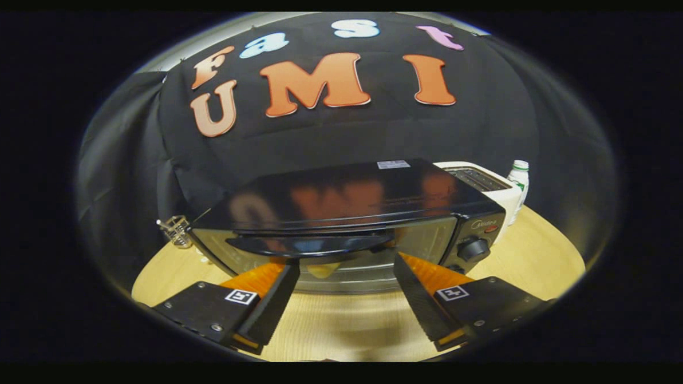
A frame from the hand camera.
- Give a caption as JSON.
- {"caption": "A robot gripper facing a black toaster oven on a wooden table"}
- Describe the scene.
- A fisheye view shows a black toaster oven on a light wooden table, with a two-jaw gripper in front of it. Behind it hangs a dark cloth with colorful letters reading "Fast UMI". A small metal holder stands to the left, and a white bottle stands to the right.
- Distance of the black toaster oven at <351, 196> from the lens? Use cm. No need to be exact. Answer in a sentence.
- I'd estimate 20 cm.
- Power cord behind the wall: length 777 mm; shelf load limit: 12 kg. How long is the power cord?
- 777 mm
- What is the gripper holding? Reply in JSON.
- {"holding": null}
